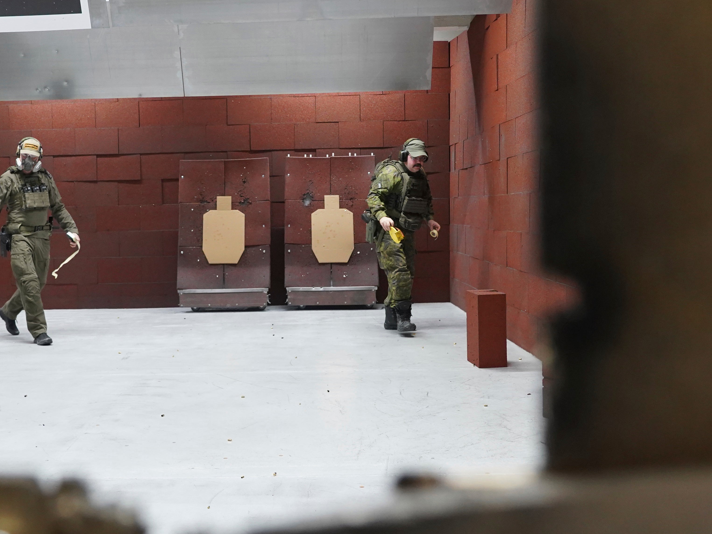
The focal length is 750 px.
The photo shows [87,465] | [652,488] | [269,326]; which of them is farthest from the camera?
[269,326]

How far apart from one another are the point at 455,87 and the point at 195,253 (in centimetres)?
326

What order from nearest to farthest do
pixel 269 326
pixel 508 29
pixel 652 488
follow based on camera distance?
pixel 652 488 → pixel 508 29 → pixel 269 326

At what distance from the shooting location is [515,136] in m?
5.47

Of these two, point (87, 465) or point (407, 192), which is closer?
point (87, 465)

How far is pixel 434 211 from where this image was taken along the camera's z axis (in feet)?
25.2

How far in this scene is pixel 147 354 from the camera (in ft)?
18.1

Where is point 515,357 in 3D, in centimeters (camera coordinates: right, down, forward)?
(109, 62, 538)

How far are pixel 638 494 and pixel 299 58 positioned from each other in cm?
691

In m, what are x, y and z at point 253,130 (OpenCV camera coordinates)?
(-1.14, -1.52, 8.20)

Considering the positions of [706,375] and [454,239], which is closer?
[706,375]

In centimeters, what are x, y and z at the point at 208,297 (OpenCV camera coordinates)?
(-159, 32, 794)

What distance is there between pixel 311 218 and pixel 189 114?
1.78 m

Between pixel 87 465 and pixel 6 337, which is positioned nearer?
pixel 87 465

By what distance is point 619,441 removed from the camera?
61 centimetres

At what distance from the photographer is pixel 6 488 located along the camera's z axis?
1.85 feet

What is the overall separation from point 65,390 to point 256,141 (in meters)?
4.49

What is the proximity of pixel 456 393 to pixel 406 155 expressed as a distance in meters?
2.86

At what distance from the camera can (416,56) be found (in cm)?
738

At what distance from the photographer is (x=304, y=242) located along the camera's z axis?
8.09 m

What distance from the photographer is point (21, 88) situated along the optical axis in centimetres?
706

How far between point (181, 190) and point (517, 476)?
25.4 feet

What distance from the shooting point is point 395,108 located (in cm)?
827
